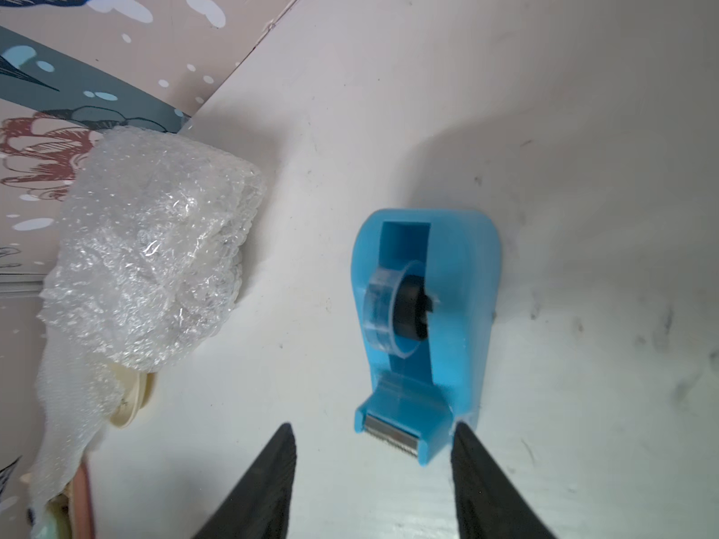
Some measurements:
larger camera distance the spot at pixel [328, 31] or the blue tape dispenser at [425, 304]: the spot at pixel [328, 31]
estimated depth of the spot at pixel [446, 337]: 11.7 centimeters
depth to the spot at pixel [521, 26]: 13.0 centimeters
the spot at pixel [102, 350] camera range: 25.9 centimeters
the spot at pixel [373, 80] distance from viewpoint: 17.7 centimeters
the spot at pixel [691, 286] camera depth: 10.0 centimeters
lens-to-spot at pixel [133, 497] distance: 39.1 centimeters
